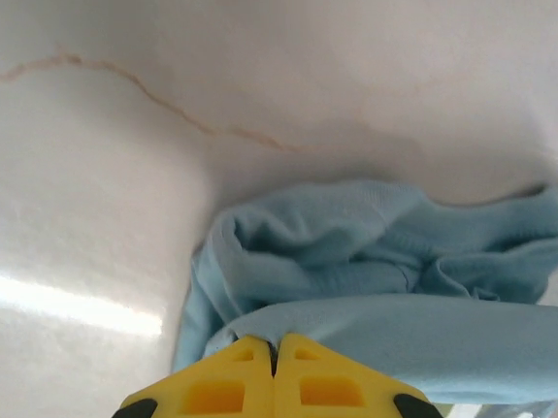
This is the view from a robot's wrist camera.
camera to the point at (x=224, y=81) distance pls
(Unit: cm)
About 10.6cm from the camera.

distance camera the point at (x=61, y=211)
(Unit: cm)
Close to 10.2cm.

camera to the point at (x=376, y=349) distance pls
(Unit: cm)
The depth is 11.2cm.

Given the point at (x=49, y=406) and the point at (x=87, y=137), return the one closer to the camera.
The point at (x=87, y=137), by the look of it.

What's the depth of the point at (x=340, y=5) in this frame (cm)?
It's about 11.0cm away.

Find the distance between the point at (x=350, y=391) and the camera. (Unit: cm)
7.0cm.

